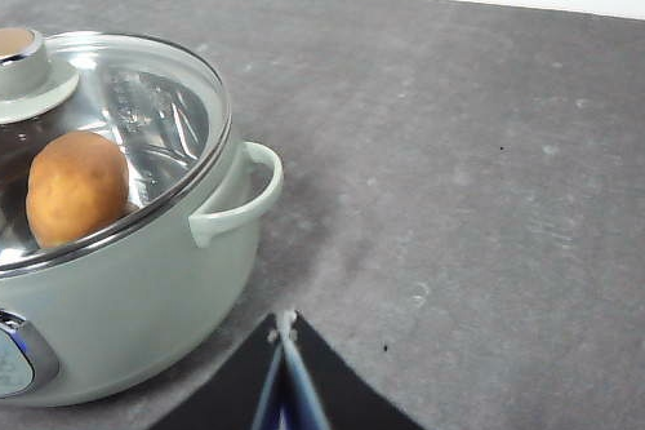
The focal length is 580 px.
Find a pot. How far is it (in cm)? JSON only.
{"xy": [107, 282], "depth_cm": 29.5}
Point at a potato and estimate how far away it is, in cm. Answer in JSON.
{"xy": [78, 186], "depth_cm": 36.6}
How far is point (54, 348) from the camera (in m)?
0.307
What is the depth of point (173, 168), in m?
0.433
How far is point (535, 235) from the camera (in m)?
0.438
